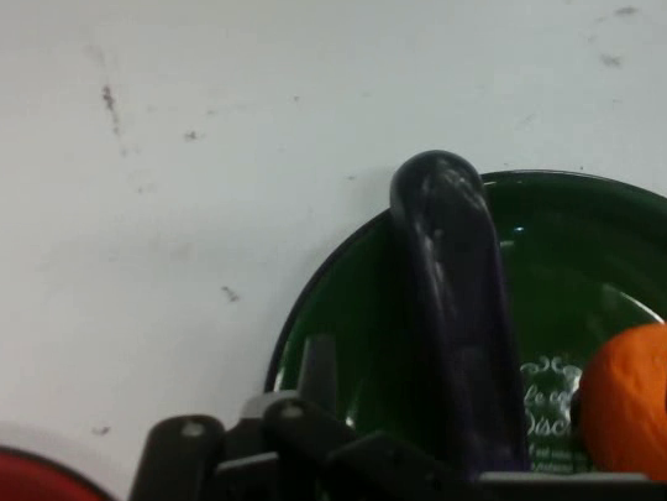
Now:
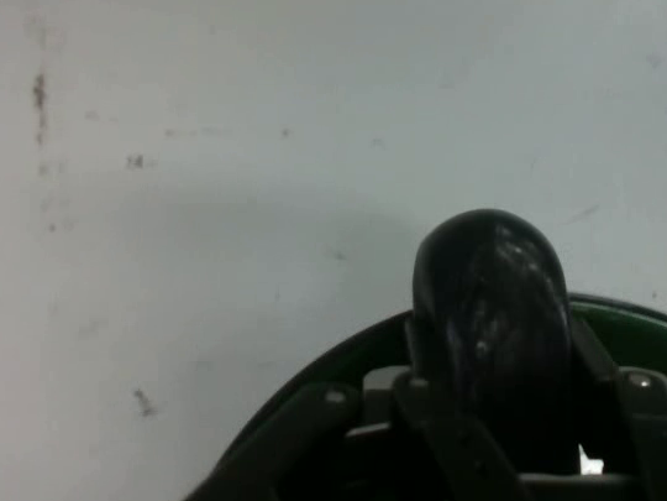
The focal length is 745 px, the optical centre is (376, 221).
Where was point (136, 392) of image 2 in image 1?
[223, 288]
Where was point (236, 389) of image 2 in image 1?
[292, 276]
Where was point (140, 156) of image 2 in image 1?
[192, 131]
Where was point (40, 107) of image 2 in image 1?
[111, 108]
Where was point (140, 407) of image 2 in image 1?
[227, 297]
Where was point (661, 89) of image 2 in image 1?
[573, 21]
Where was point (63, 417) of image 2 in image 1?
[176, 311]
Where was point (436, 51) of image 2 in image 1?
[399, 20]
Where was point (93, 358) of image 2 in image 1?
[188, 271]
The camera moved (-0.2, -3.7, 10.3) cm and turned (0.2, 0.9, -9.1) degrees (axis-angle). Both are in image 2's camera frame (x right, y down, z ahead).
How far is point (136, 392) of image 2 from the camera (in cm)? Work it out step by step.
Match in image 1: (223, 288)
Lens distortion: small
Without the rotation = (223, 288) rotated by (-0.2, -0.9, 9.1) degrees = (202, 265)
Parallax in y = 265 - 392 = -127 px
Pixels from centre = 265 - 221 = 44 px
Depth = (focal length * move down - pixels from centre * move ahead) / parallax = (745 * (-3.7) - 44 * 10.3) / (-127) = (-2756.5 - 453.2) / (-127) = -3209.7 / (-127) = 25.3 cm
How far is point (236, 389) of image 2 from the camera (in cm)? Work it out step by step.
Match in image 1: (292, 276)
Lens distortion: small
Without the rotation = (292, 276) rotated by (-0.2, -0.9, 9.1) degrees = (272, 264)
Parallax in y = 264 - 389 = -125 px
Pixels from centre = 264 - 221 = 43 px
Depth = (focal length * move down - pixels from centre * move ahead) / parallax = (745 * (-3.7) - 43 * 10.3) / (-125) = (-2756.5 - 442.9) / (-125) = -3199.4 / (-125) = 25.6 cm
